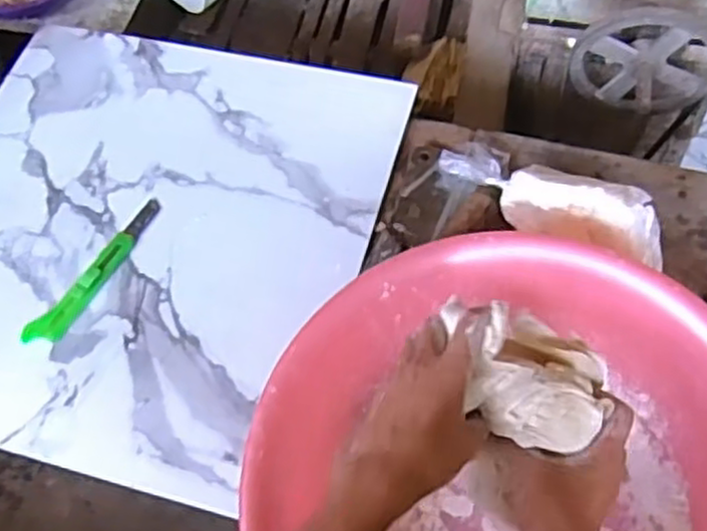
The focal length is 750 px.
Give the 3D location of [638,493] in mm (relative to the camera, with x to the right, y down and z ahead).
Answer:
(248, 196, 651)

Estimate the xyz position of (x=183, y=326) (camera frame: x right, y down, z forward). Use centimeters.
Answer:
(-16.7, 5.9, 74.4)

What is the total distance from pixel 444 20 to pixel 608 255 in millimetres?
957

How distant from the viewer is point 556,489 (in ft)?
1.680

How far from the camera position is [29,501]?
1537mm

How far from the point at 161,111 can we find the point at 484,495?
564mm

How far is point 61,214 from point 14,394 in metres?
0.202

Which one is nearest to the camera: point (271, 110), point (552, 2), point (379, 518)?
point (379, 518)

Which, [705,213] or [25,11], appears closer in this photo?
[705,213]

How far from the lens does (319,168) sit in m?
0.815

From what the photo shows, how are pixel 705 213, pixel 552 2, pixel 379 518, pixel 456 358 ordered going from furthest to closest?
pixel 552 2, pixel 705 213, pixel 456 358, pixel 379 518

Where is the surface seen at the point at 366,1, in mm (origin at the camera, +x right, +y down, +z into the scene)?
(27, -526, 1454)

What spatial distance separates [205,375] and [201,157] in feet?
0.835

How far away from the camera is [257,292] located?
748mm

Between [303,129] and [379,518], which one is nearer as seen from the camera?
[379,518]

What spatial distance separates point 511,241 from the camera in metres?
0.640

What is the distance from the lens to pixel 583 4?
106.7cm

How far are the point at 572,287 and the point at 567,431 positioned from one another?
154 millimetres

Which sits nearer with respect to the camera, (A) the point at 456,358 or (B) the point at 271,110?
(A) the point at 456,358

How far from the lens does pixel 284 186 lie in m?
0.808

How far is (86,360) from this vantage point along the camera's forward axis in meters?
0.738

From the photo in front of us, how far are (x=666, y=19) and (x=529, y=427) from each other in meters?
0.660

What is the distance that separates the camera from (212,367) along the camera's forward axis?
2.370 feet
